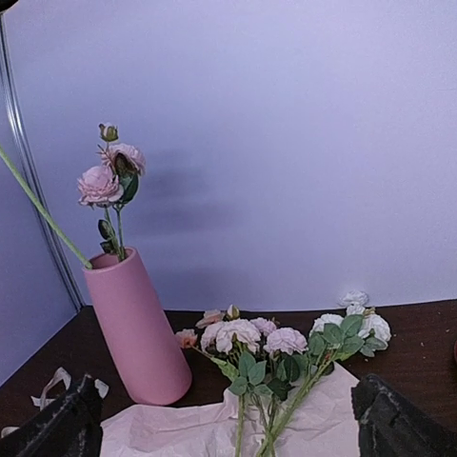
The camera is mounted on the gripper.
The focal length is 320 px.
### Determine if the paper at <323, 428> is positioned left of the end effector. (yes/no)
No.

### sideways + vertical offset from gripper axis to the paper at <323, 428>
Shift 14.2 centimeters right and 33.4 centimeters down.

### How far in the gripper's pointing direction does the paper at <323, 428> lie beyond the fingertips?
Roughly 17.5 centimeters ahead of the tips.

